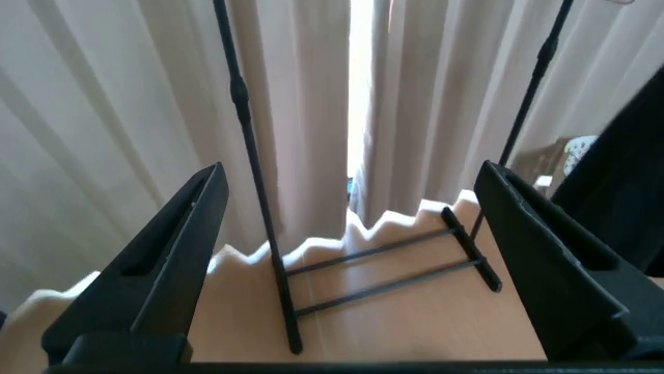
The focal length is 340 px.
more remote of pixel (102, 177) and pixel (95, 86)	pixel (102, 177)
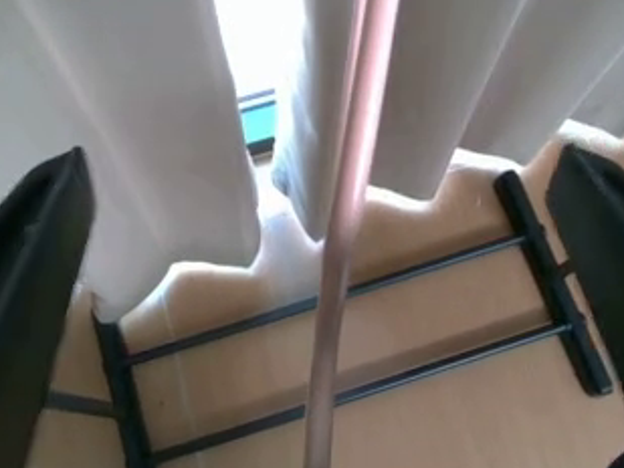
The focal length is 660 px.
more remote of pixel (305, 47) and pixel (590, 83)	pixel (590, 83)
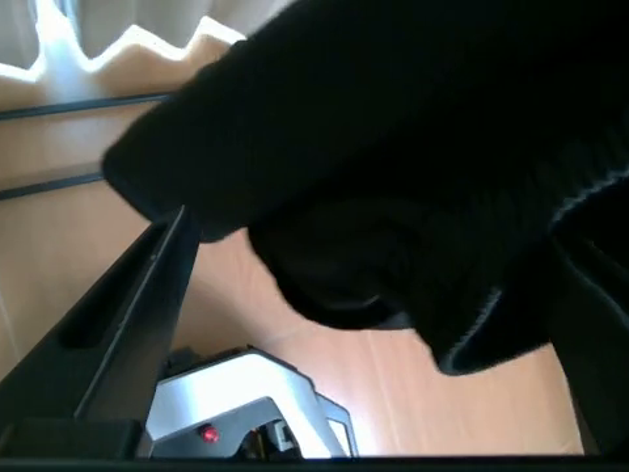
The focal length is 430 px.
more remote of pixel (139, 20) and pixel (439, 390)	pixel (439, 390)
